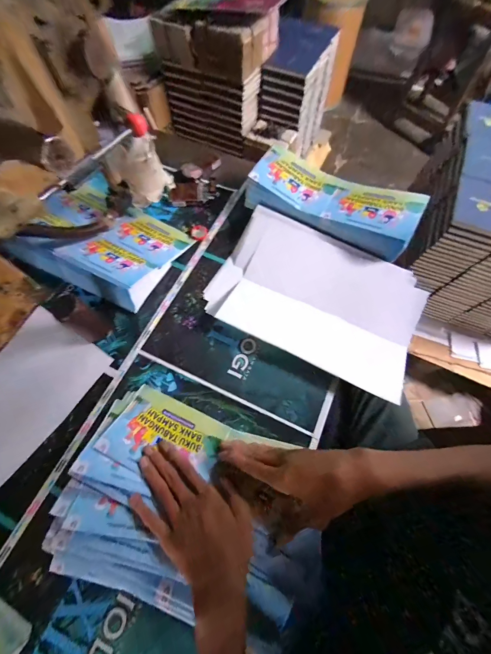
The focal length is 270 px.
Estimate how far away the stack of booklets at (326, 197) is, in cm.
50.5
